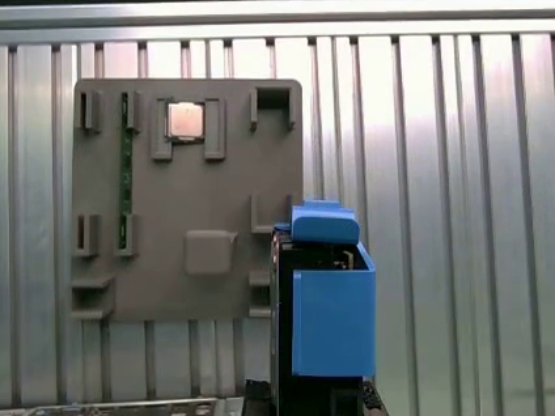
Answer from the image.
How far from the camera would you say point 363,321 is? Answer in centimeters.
12.2 cm
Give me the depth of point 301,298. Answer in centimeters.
12.2 cm
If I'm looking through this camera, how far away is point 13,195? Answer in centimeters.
46.4 cm
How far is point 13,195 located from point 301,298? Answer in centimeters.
42.1 cm
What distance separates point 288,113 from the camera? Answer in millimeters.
467 mm
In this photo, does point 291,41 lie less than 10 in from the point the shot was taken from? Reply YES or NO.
NO
